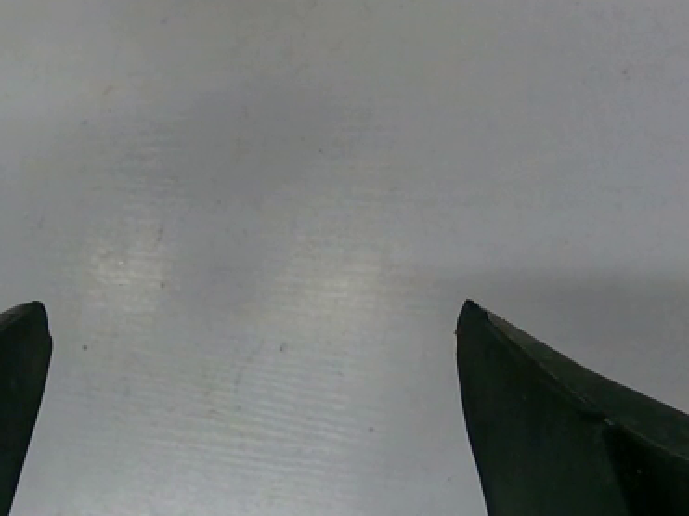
1. Would you say the spot at pixel (576, 301) sits under 50 centimeters away from the camera?
yep
2. what depth is the spot at pixel (597, 318) at
(in cm) Leave out the unit.
25.3
3. Of the spot at pixel (567, 442) and the spot at pixel (522, 323), which sits deeper in the scene?
spot at pixel (522, 323)
4. What's the depth of the spot at pixel (192, 511) in this frame? (in cm) Leave out the unit.
27.4
5. For this image, determine the depth of the spot at pixel (156, 470). (in cm) Leave out the unit.
28.0
6. Estimate depth: the spot at pixel (36, 95). (in cm) Leave out the unit.
33.8
